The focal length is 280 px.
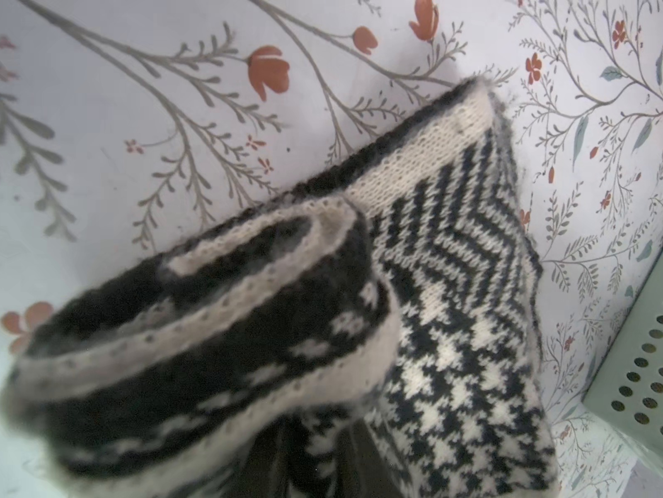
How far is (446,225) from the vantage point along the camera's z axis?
122 millimetres

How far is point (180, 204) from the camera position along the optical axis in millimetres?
88

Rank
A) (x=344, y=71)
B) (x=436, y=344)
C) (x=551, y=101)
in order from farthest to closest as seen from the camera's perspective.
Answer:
(x=551, y=101) > (x=436, y=344) > (x=344, y=71)

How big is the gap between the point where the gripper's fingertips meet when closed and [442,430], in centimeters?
8.2

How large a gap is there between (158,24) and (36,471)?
0.14 metres

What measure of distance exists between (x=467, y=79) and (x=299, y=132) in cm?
8.3

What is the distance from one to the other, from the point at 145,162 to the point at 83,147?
1.5 cm

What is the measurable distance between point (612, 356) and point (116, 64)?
38.7 cm

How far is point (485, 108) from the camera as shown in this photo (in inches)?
4.73

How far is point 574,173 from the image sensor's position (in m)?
0.18

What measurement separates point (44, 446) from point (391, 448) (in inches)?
5.15

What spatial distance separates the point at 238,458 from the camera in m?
0.07

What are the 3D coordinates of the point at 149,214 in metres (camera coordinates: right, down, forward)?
(-0.057, -0.010, 0.085)

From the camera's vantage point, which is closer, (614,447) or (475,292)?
(475,292)

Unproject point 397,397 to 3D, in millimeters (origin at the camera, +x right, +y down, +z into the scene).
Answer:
(30, 65, 132)

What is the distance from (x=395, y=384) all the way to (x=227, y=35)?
0.14 meters

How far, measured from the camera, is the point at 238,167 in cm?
9.3

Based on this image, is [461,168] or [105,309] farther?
[461,168]

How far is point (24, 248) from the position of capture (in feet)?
0.24

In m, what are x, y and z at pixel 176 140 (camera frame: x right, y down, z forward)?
(-0.049, -0.032, 0.085)

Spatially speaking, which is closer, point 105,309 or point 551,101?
point 105,309

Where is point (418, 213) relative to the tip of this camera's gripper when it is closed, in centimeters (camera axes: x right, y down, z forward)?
(3.9, -6.3, 2.0)

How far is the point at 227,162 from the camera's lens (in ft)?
0.30

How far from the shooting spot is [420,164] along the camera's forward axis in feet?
0.36

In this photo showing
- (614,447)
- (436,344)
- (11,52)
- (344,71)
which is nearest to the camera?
(11,52)

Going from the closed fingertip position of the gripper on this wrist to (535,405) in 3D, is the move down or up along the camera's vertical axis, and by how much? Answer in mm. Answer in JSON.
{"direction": "down", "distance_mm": 30}

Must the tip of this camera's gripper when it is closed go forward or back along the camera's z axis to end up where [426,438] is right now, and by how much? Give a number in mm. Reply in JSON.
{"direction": "forward", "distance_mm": 44}
